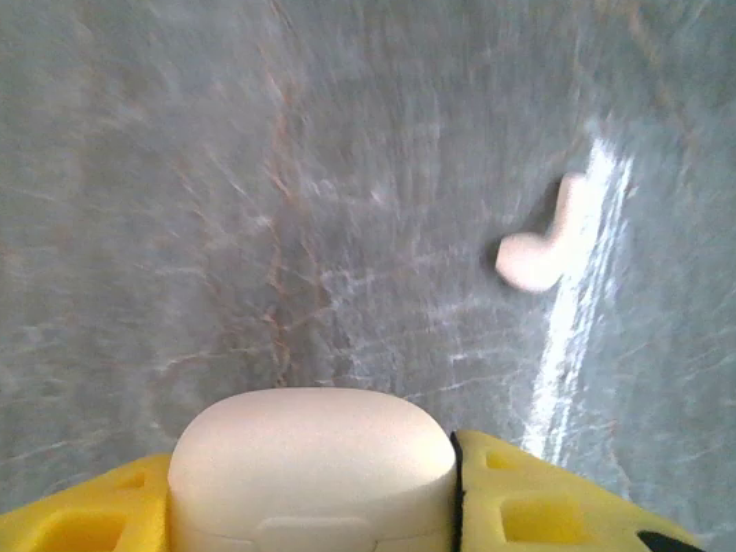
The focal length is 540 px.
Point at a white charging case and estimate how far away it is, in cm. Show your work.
Location: (311, 493)
Edge pixels: (170, 494), (453, 494)
Size in the image = 453 - 170 = 283 px
True size ≈ 4.0 cm
Depth = focal length * true size / size in the image = 540 * 4.0 / 283 = 7.6 cm
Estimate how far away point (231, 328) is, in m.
0.148
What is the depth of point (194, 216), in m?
0.147
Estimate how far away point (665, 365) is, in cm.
14.3
